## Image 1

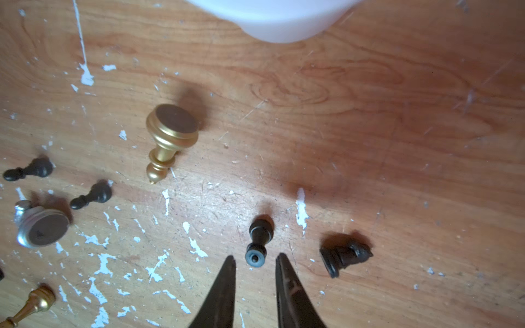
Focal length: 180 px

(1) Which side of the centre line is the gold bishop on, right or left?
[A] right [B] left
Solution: [B] left
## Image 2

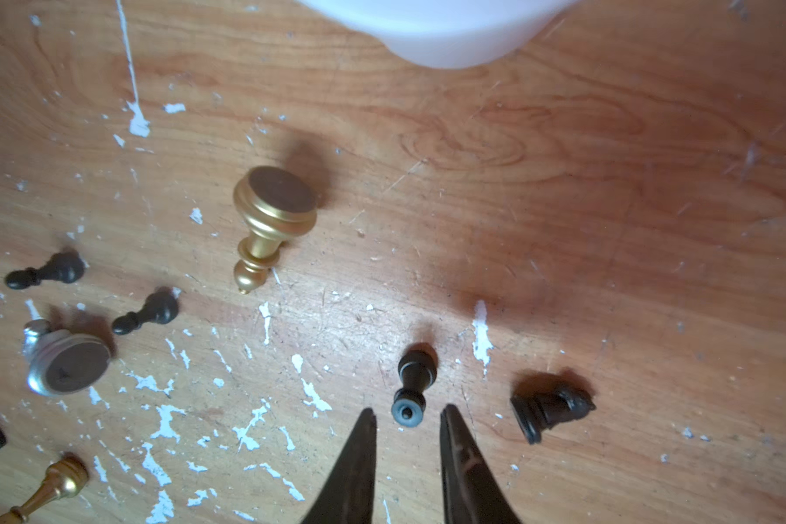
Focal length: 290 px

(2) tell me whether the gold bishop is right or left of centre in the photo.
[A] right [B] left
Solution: [B] left
